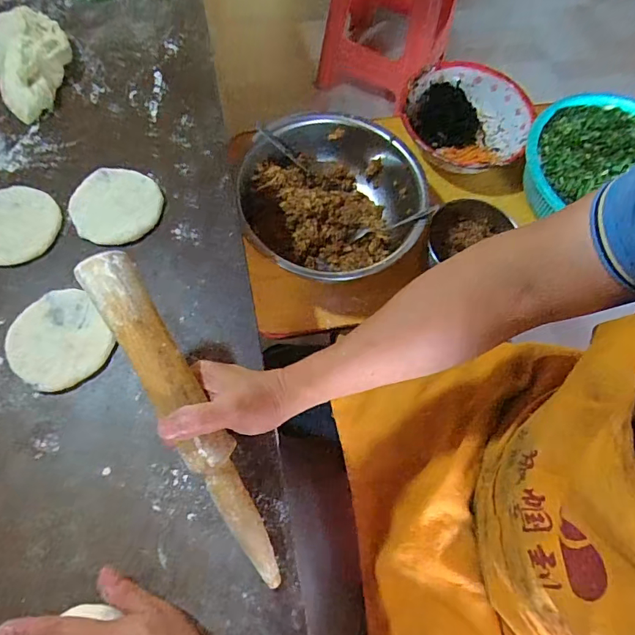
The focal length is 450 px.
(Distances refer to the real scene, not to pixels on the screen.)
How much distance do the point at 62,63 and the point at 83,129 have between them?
0.097 meters

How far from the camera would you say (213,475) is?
358 mm

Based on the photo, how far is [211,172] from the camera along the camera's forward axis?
0.563 metres

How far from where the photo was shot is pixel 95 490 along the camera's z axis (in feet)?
1.359

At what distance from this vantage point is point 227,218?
0.541 meters

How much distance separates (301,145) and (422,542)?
23.41 inches

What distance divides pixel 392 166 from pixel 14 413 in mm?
628

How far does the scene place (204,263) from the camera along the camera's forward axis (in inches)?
20.20

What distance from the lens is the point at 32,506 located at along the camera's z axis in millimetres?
406

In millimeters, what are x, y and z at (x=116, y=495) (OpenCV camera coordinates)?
(-184, 163, 414)

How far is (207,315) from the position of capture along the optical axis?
1.609 ft

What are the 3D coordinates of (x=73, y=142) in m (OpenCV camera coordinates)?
(-0.312, -0.224, 0.575)

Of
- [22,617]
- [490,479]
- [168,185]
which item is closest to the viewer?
[22,617]

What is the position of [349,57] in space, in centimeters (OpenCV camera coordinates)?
(9.8, -80.4, 138.6)

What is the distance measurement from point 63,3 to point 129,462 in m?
0.699

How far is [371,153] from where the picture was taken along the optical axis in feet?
2.459

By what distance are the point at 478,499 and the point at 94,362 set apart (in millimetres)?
425

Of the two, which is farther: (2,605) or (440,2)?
(440,2)

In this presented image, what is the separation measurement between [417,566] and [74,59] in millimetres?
793

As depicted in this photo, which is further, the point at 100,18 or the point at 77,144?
the point at 100,18

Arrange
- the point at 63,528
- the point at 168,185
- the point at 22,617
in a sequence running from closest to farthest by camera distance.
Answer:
1. the point at 22,617
2. the point at 63,528
3. the point at 168,185

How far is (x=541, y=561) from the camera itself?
33.4 centimetres

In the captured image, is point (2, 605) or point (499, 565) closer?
point (2, 605)
